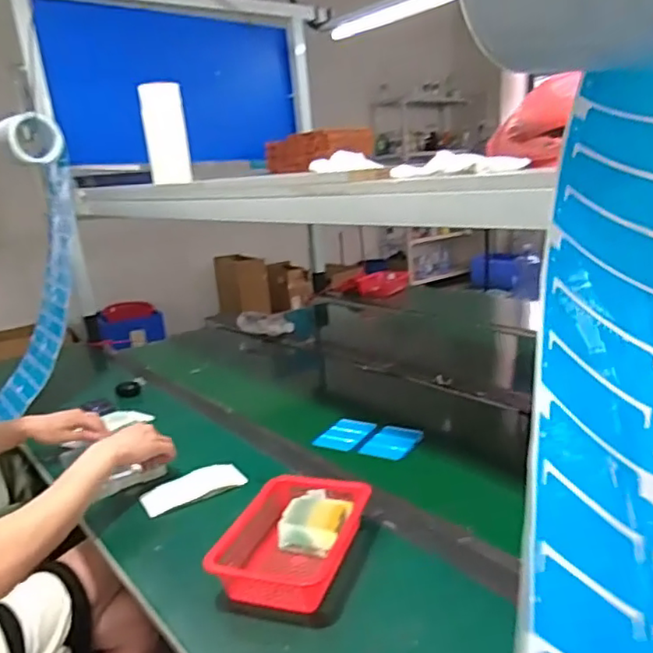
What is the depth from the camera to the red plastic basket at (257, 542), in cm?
79.8
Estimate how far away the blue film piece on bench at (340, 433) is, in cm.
117.5
